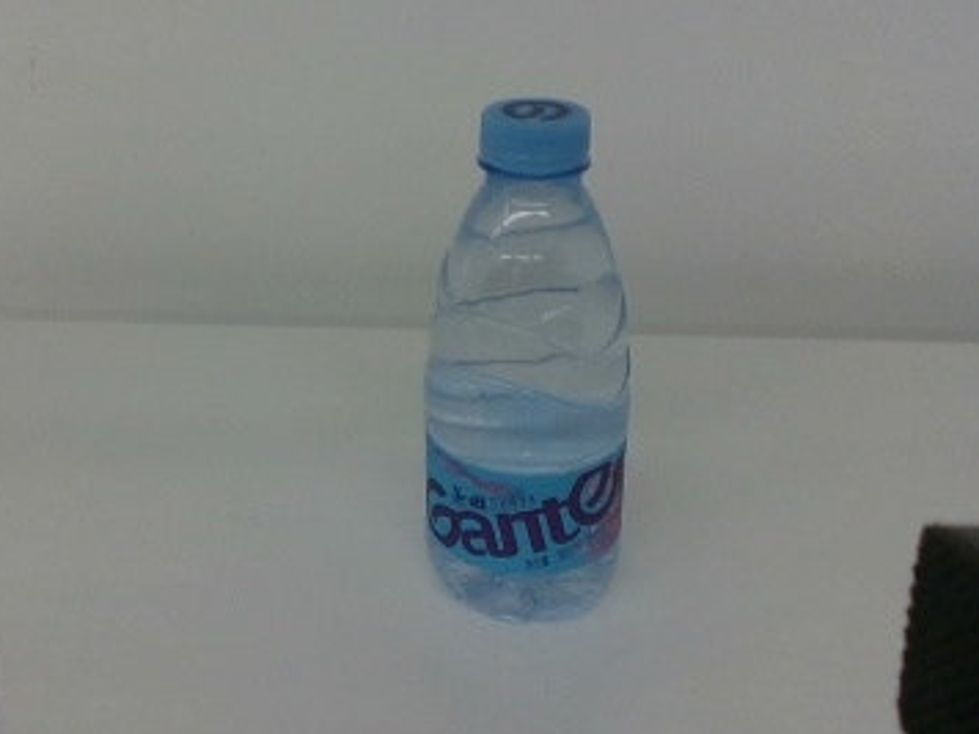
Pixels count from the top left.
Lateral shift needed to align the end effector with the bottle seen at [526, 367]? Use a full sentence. The side offset from the fingertips to the bottle seen at [526, 367] works out to 3.0 centimeters to the right.
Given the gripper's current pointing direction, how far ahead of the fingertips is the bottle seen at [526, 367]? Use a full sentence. In the pointing direction, the distance still to close between the jaws and the bottle seen at [526, 367] is 22.5 centimeters.
